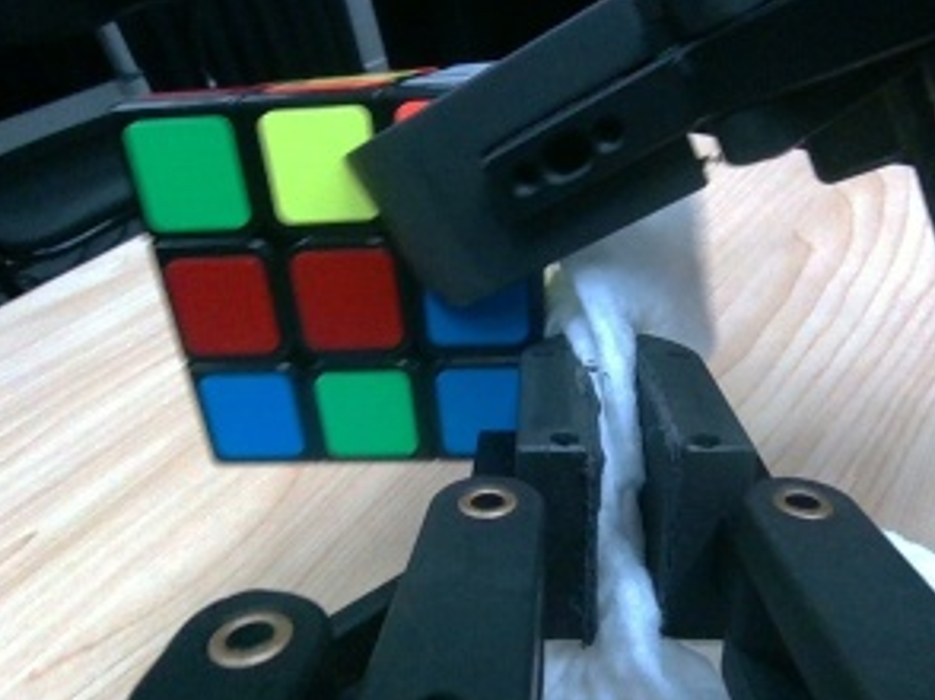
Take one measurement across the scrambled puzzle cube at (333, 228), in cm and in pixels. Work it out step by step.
Physical size: about 4.6 cm
Edges: (319, 80), (357, 460)
Apparent size = sqrt((357 - 319)^2 + (460 - 80)^2) = 382 px
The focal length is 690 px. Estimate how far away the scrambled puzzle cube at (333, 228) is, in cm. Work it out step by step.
Distance = focal length * physical size / apparent size = 690 * 4.6 / 382 = 8.3 cm
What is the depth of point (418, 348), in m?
0.084
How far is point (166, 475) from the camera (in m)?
0.255
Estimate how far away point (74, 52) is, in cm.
151.6
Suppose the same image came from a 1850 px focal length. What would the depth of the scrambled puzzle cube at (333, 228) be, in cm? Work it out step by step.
Distance = focal length * physical size / apparent size = 1850 * 4.6 / 382 = 22.3 cm
